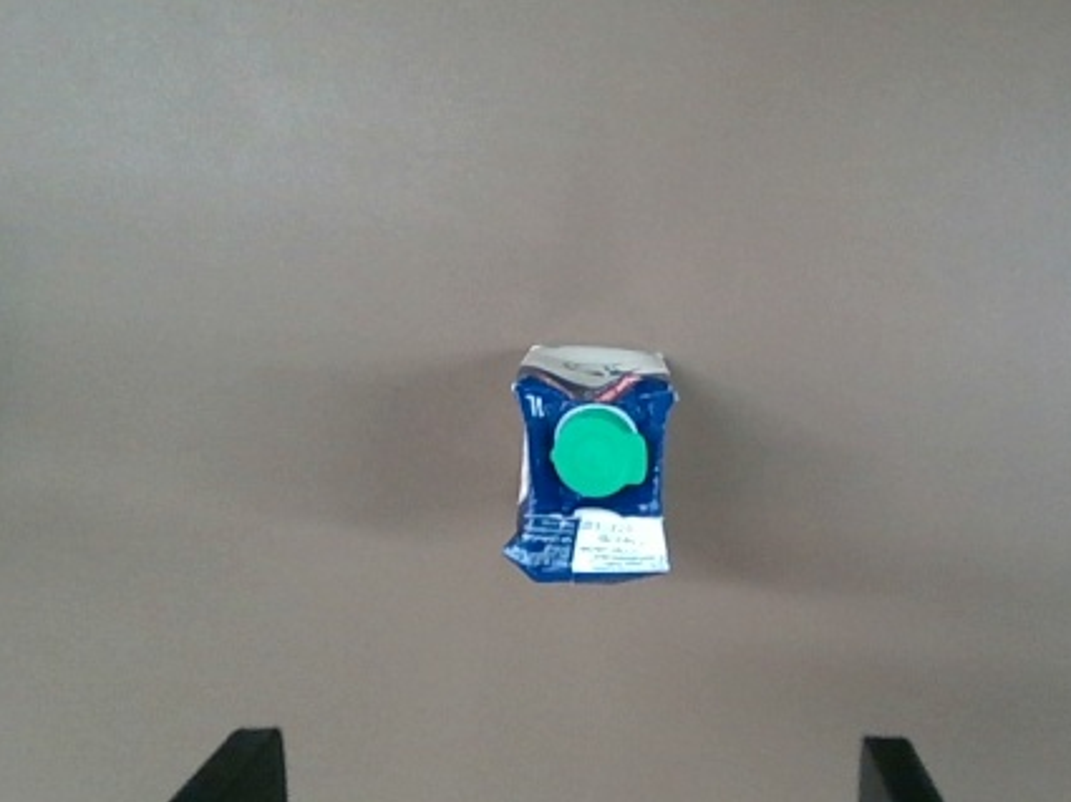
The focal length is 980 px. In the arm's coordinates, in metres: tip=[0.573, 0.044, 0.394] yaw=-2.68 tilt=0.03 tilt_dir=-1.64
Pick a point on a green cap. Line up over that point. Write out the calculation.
Green cap: at (598, 452)
Spot straight below the gripper: (604, 519)
Gap right in the picture ≈ -0.001 m
Gap up in the picture ≈ 0.024 m
Picture right, in the arm's axes = (cos(yaw), sin(yaw)) = (cos(-2.68), sin(-2.68)) = (-0.895, -0.445)
Picture up, in the arm's axes = (-sin(yaw), cos(yaw)) = (0.445, -0.895)
Move = gap right × picture right + gap up × picture up = -0.001 × (-0.895, -0.445) + 0.024 × (0.445, -0.895) = (0.012, -0.021) m
New position = tip + move = (0.573, 0.044) + (0.012, -0.021) = (0.585, 0.023) m
Length of the move = √(0.012² + (-0.021)²) = 0.024 m
Lined up to begin with (within 0.02 m)? 0.024 ≥ 0.02, so no
